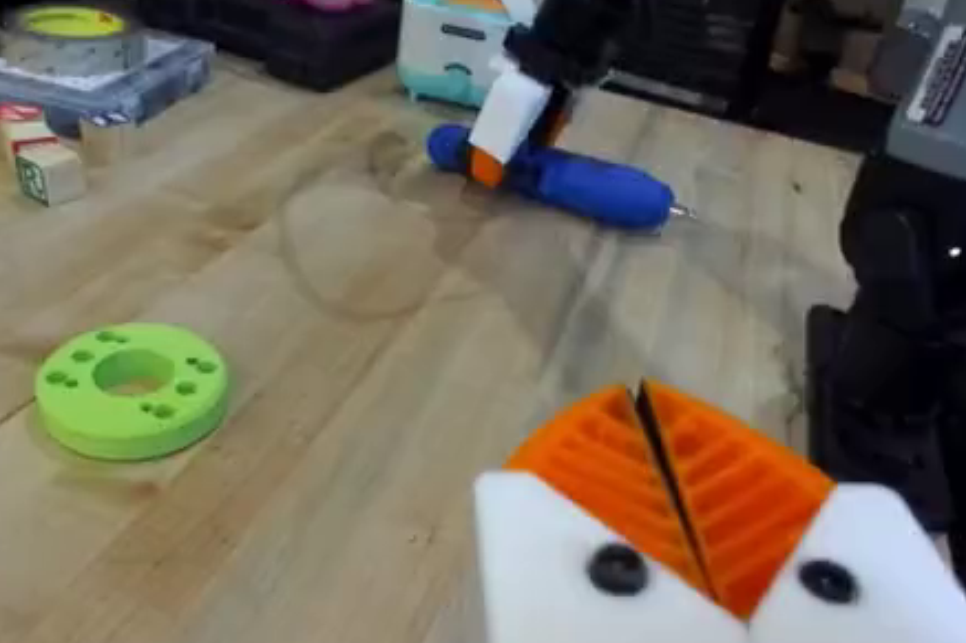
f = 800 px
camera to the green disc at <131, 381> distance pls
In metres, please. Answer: From where the picture was taken, the green disc at <131, 381> is about 0.412 meters away.
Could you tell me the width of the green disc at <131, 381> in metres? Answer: The width of the green disc at <131, 381> is 0.086 meters.
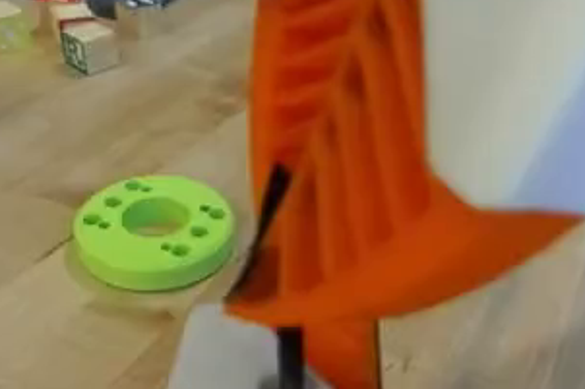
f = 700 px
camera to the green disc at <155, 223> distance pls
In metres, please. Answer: From where the picture was taken, the green disc at <155, 223> is about 0.426 meters away.
